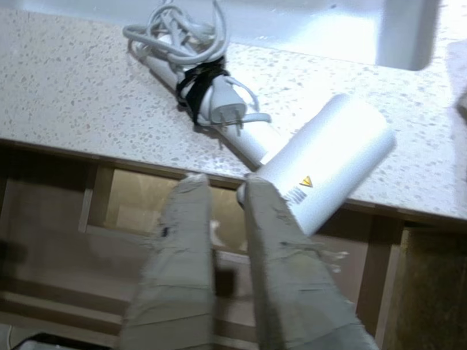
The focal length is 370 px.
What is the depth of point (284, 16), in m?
0.49
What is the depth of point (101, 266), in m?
0.89
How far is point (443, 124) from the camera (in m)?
0.37
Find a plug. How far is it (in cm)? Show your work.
Position in the image: (228, 107)
Opposite edges: (227, 124), (229, 83)
Span in pixels = √((229 - 227)² + (124 - 83)²) = 41 px
Physical span ≈ 3.8 cm
Distance from the camera = focal length · physical span / span in pixels = 370 · 3.8 / 41 = 34.3 cm
